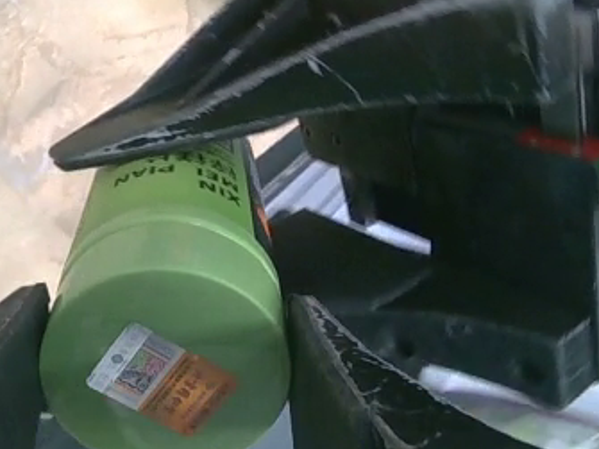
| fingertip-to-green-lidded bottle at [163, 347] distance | 2 cm |
